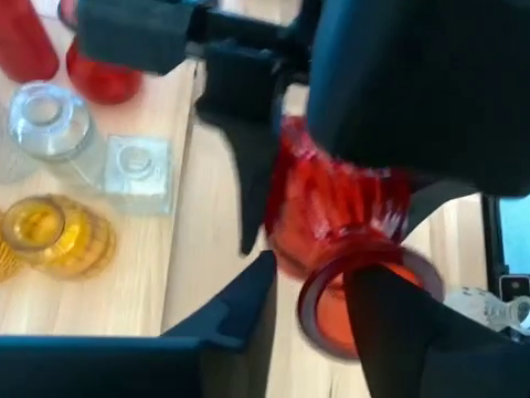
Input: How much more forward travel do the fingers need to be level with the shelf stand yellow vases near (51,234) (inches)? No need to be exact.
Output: 4
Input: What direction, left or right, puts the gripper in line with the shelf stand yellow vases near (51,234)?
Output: left
